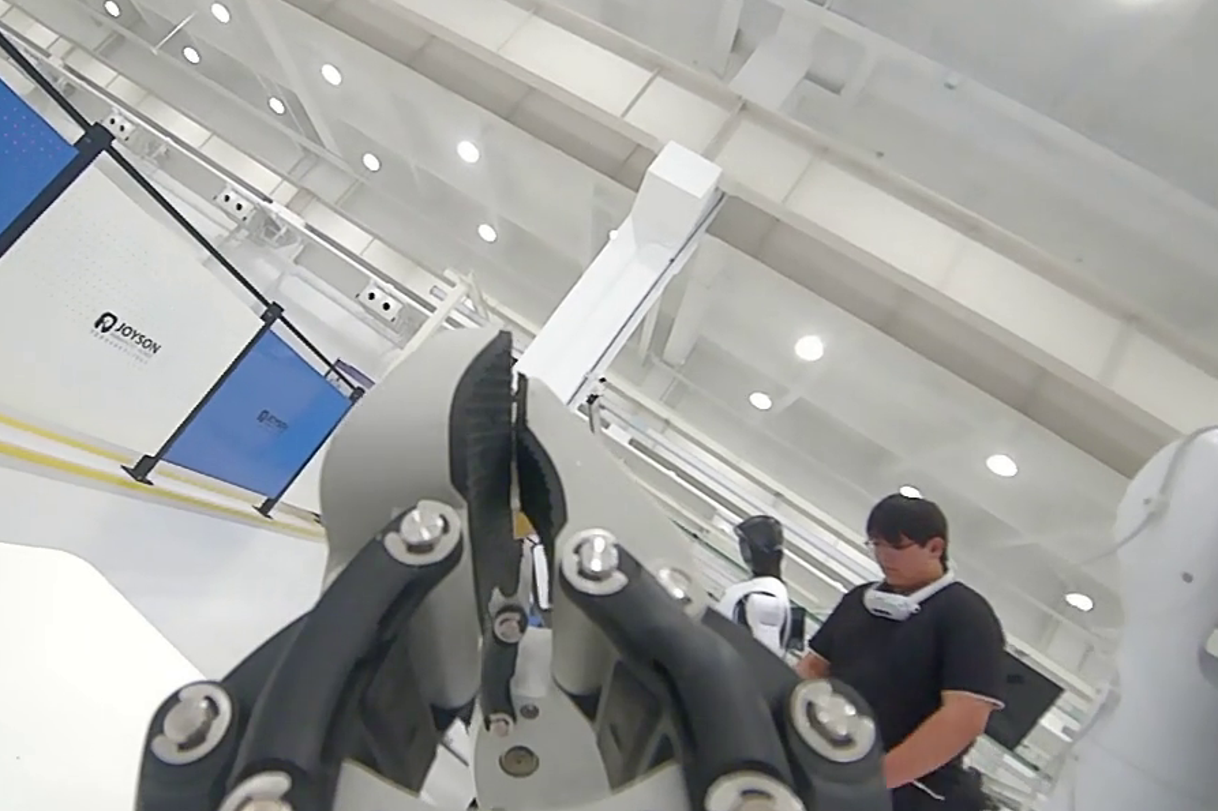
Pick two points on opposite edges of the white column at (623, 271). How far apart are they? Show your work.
Actual size ≈ 75.1 cm
Endpoints: (599, 255), (657, 295)
Size in pixels = √((657 - 599)² + (295 - 255)²) = 70 px
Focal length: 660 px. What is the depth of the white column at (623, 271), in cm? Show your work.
Distance from the camera = focal length × actual size / size in pixels = 660 × 75.1 / 70 = 708.1 cm
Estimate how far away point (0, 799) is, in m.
0.337
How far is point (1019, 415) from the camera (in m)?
7.154
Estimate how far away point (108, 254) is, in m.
2.475
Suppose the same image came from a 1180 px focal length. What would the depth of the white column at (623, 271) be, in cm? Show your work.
Distance from the camera = focal length × actual size / size in pixels = 1180 × 75.1 / 70 = 1266.0 cm
